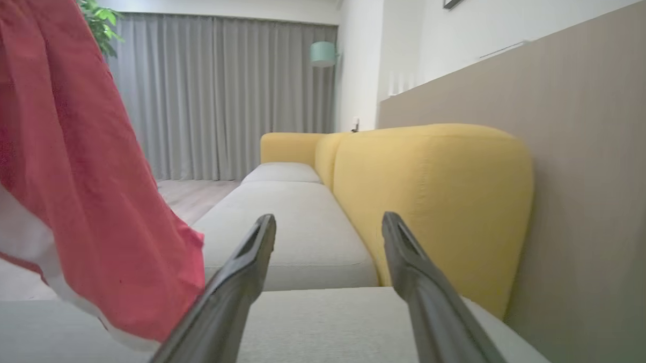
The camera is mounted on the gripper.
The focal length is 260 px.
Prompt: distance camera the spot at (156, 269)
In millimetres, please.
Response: 220 millimetres

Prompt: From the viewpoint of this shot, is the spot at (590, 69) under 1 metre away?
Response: Yes

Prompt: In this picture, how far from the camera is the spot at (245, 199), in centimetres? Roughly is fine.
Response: 113 centimetres

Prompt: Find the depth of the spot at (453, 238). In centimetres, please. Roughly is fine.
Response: 57 centimetres

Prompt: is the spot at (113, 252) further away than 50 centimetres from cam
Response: No

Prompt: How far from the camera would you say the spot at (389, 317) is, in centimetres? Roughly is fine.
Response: 38 centimetres

